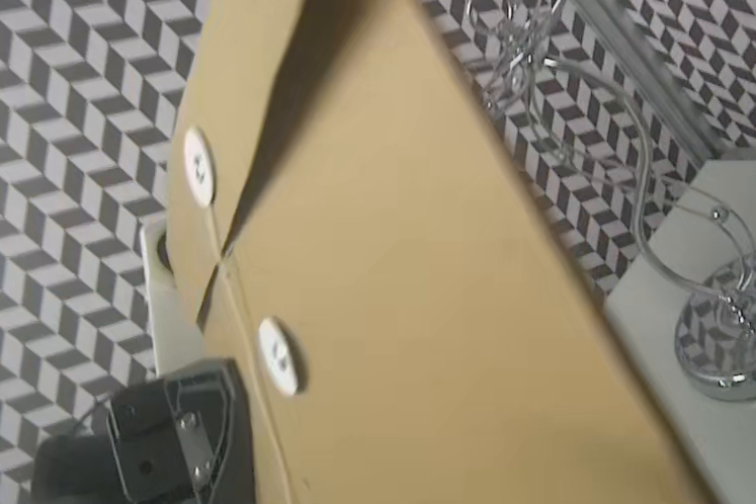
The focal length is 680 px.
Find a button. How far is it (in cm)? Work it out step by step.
Position in the image: (274, 345)
Edges: (266, 319), (288, 395)
Apparent span = √((288 − 266)² + (395 − 319)²) = 79 px
Physical span ≈ 2.3 cm
Depth = focal length × physical span / apparent span = 680 × 2.3 / 79 = 19.8 cm
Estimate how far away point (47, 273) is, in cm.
62.2
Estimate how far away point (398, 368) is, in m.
0.153
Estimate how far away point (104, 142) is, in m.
0.627
